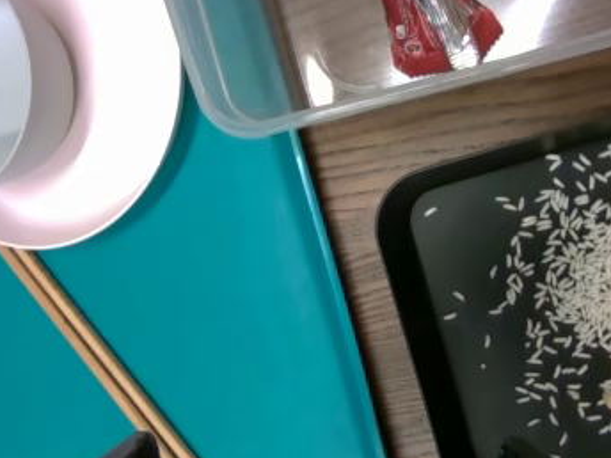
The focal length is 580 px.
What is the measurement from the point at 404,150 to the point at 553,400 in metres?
0.14

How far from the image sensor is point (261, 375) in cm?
31.1

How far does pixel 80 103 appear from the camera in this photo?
1.051 ft

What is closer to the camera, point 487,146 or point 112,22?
point 487,146

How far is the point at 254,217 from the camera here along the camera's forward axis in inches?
11.94

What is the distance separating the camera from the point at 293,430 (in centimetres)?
31.0

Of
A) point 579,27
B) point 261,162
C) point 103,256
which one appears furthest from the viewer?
point 103,256

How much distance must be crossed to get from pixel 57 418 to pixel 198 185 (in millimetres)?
175

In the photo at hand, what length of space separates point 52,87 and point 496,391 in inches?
10.48

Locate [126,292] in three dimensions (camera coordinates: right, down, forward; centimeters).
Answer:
(-10.1, 3.6, 33.0)

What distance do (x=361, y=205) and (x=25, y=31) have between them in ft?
0.59

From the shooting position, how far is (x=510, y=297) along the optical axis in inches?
10.64

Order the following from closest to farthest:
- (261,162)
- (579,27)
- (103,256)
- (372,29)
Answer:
(579,27)
(372,29)
(261,162)
(103,256)

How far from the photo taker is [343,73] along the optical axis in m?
0.28

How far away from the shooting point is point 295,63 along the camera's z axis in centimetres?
28.8

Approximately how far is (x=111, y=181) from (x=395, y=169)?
15.4 cm

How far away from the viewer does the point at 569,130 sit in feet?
0.83

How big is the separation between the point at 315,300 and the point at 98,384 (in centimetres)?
14.6

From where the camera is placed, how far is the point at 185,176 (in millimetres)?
312

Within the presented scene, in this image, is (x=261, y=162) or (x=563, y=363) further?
(x=261, y=162)

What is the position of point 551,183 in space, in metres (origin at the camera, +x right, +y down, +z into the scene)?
(0.112, -0.021, 0.260)

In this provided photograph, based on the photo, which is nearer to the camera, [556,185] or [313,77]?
[556,185]

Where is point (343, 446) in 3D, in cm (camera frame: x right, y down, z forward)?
(2.1, 11.6, 30.3)
